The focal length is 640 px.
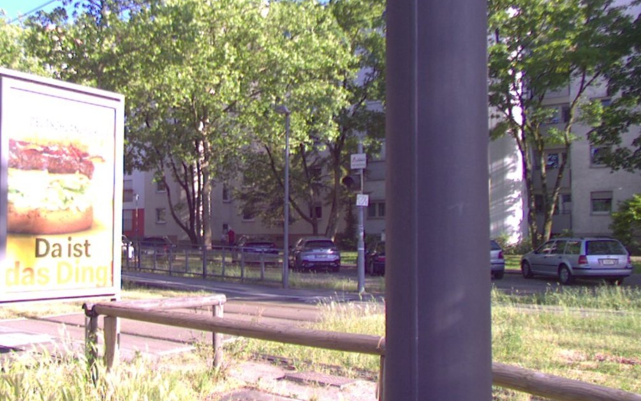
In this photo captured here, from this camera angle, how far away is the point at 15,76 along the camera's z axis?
5131 millimetres

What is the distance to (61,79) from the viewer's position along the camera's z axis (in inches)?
218

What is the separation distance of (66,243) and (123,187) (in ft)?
2.87

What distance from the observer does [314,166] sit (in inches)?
1865

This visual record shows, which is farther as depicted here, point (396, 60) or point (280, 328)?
point (280, 328)

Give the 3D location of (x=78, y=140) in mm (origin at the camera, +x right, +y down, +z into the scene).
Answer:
(-2243, -546, 5638)

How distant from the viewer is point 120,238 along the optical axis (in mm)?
5987

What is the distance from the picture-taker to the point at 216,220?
51.6m

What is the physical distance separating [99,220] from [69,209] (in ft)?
1.13

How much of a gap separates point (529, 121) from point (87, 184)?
105ft

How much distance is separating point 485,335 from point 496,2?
6.87m

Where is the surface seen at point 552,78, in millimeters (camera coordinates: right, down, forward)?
(9989, -5217, 30704)

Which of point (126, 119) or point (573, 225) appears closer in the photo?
point (126, 119)

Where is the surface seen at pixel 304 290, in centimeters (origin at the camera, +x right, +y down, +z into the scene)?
(-44, 222, 1625)

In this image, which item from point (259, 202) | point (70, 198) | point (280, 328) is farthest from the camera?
point (259, 202)

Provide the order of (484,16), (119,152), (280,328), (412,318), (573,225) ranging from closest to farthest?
(484,16)
(119,152)
(280,328)
(412,318)
(573,225)

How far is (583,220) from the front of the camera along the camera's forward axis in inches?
1646

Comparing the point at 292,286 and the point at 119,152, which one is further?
the point at 292,286

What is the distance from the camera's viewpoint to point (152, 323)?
9698 mm

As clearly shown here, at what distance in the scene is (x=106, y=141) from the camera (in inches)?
233

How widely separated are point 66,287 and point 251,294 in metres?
9.96

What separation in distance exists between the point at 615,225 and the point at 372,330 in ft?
105

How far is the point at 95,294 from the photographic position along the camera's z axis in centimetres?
572
